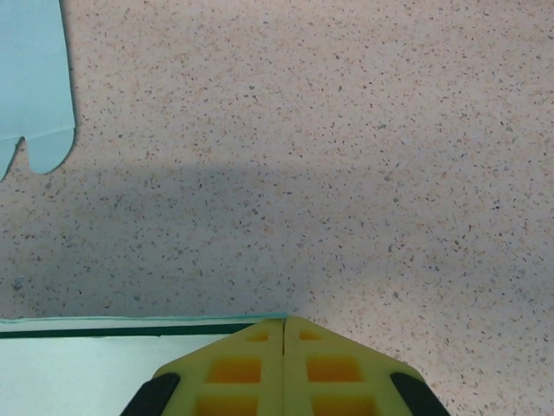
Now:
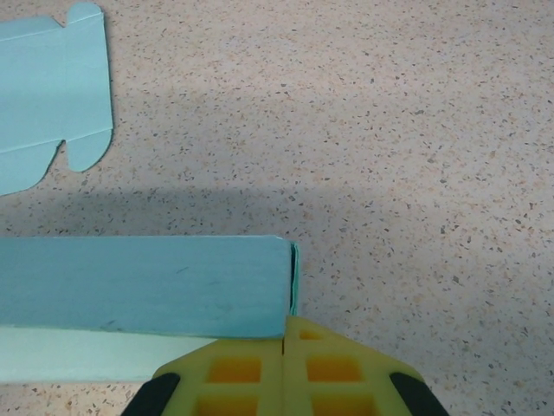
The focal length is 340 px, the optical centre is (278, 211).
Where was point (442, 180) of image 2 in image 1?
[395, 199]
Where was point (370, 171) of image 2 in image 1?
[330, 186]
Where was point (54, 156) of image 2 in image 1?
[14, 155]
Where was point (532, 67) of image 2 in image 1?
[492, 84]
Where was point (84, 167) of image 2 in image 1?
[47, 169]
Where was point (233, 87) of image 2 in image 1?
[200, 86]
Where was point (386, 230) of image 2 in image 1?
[340, 246]
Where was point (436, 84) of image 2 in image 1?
[401, 97]
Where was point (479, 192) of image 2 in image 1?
[426, 213]
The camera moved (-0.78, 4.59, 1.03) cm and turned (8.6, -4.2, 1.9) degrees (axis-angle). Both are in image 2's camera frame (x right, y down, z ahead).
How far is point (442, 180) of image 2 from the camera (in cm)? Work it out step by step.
Same point in image 1: (395, 199)
Lens distortion: small
Without the rotation = (395, 199) rotated by (-8.6, 4.2, -1.9) degrees = (425, 246)
Parallax in y = 246 − 180 = 66 px
Pixels from centre = 246 − 211 = 35 px
Depth = (focal length × move down − pixels from centre × move ahead) / parallax = (340 × 4.59 − 35 × 1.03) / 66 = (1560.6 − 36.05) / 66 = 1524.55 / 66 = 23.1 cm
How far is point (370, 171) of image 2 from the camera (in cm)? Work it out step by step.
Same point in image 1: (330, 186)
Lens distortion: small
Without the rotation = (330, 186) rotated by (-8.6, 4.2, -1.9) degrees = (356, 235)
Parallax in y = 235 − 171 = 64 px
Pixels from centre = 235 − 211 = 24 px
Depth = (focal length × move down − pixels from centre × move ahead) / parallax = (340 × 4.59 − 24 × 1.03) / 64 = (1560.6 − 24.72) / 64 = 1535.88 / 64 = 24.0 cm
